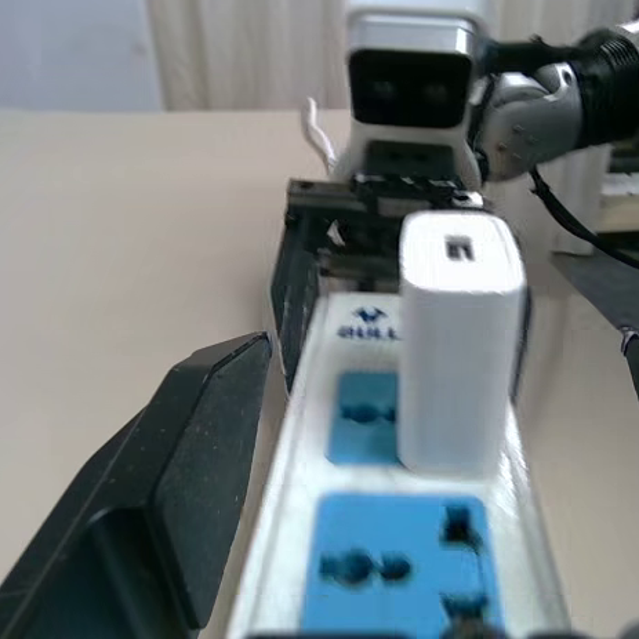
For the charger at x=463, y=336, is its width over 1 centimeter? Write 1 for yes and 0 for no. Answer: 1
